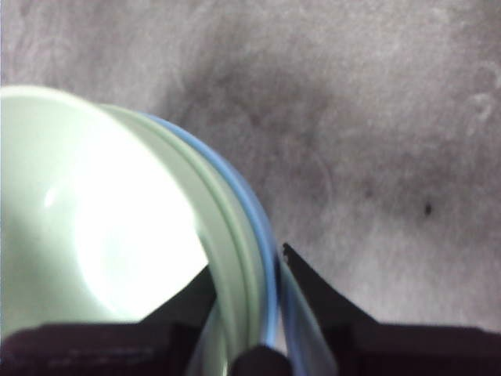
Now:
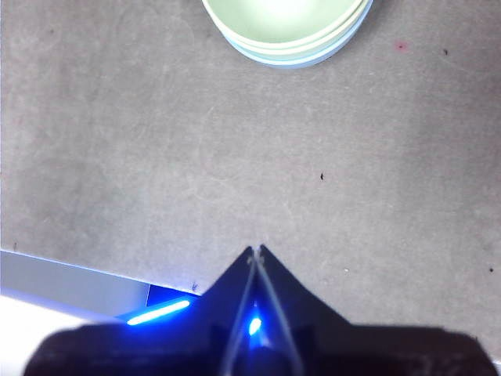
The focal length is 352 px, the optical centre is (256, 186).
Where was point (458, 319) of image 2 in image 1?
out of view
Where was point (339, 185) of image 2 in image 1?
out of view
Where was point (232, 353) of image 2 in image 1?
on the gripper
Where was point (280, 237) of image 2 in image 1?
out of view
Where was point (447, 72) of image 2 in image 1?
out of view
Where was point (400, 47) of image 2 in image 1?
out of view
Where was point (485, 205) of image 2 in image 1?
out of view
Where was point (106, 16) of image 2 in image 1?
[160, 109]
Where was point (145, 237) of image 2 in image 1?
out of view
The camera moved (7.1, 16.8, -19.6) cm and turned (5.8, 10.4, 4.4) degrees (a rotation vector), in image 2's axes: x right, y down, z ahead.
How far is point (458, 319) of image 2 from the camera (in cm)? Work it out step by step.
Match in image 1: out of view, so can't triangulate
Estimated depth ≈ 29.5 cm
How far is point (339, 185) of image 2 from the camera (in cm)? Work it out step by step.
Match in image 1: out of view, so can't triangulate
Estimated depth ≈ 32.2 cm
